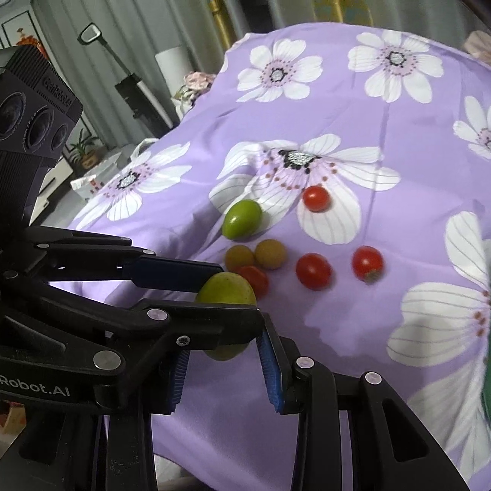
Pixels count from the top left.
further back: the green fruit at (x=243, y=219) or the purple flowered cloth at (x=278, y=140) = purple flowered cloth
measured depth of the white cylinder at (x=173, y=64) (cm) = 76.7
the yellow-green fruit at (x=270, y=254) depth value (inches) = 7.1
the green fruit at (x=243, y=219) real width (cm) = 3.1
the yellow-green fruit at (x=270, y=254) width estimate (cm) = 2.6
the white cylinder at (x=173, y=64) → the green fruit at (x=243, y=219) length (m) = 1.054
